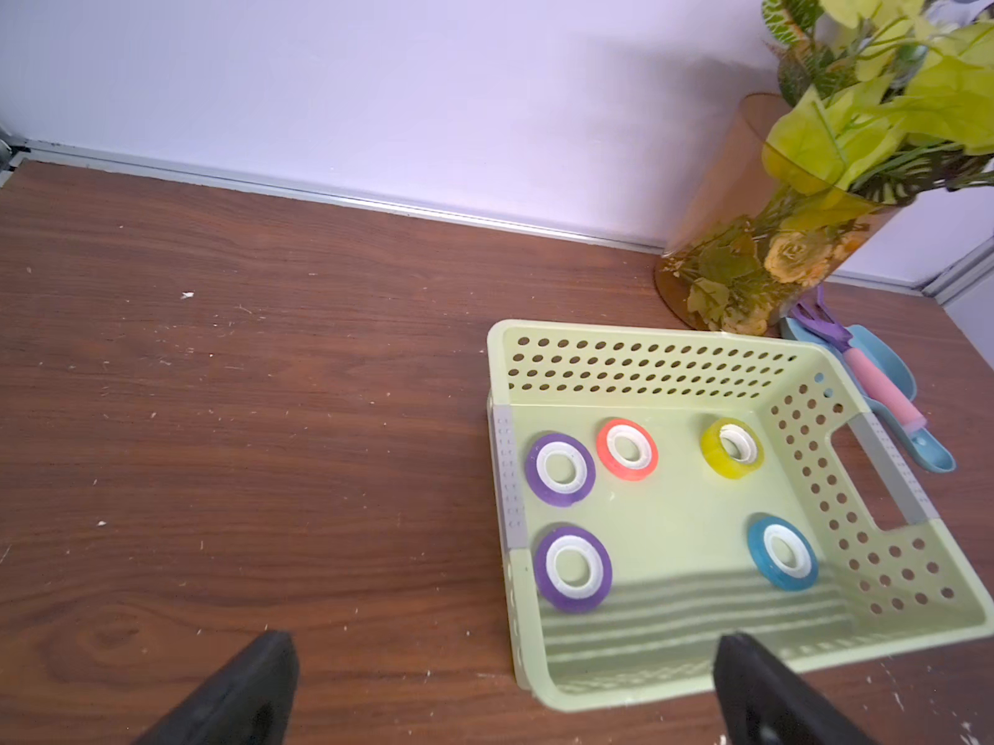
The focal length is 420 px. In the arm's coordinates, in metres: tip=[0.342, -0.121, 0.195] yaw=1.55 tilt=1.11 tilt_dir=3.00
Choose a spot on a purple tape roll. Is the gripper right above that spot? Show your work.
Purple tape roll: pixel (575, 598)
Where the gripper would land: (430, 686)
Gap right in the image ≈ 0.088 m
Gap up in the image ≈ 0.046 m
Image right, in the arm's axes = (cos(yaw), sin(yaw)) = (cos(1.55), sin(1.55)) = (0.021, 1.000)
Image up, in the arm's axes = (-sin(yaw), cos(yaw)) = (-1.000, 0.021)
Move = gap right × image right + gap up × image up = 0.088 × (0.021, 1.000) + 0.046 × (-1.000, 0.021) = (-0.044, 0.089) m
New position = tip + move = (0.342, -0.121) + (-0.044, 0.089) = (0.298, -0.032) m
Length of the move = √((-0.044)² + 0.089²) = 0.099 m
Lined up (within 0.02 m)? 0.099 ≥ 0.02, so no
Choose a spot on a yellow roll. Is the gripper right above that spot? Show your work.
Yellow roll: pixel (732, 467)
Where the gripper would land: (430, 686)
Gap right in the image ≈ 0.236 m
Gap up in the image ≈ 0.147 m
Image right, in the arm's axes = (cos(yaw), sin(yaw)) = (cos(1.55), sin(1.55)) = (0.021, 1.000)
Image up, in the arm's axes = (-sin(yaw), cos(yaw)) = (-1.000, 0.021)
Move = gap right × image right + gap up × image up = 0.236 × (0.021, 1.000) + 0.147 × (-1.000, 0.021) = (-0.142, 0.239) m
New position = tip + move = (0.342, -0.121) + (-0.142, 0.239) = (0.200, 0.118) m
Length of the move = √((-0.142)² + 0.239²) = 0.278 m
Lined up (within 0.02 m)? 0.278 ≥ 0.02, so no
